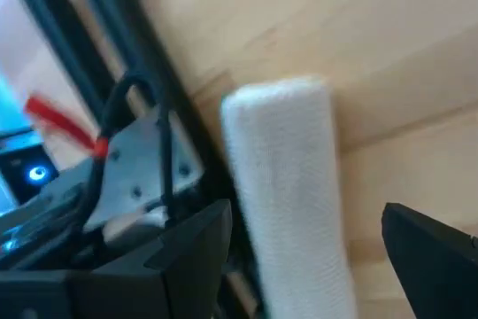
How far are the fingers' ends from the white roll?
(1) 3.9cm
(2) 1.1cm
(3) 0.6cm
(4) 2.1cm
1

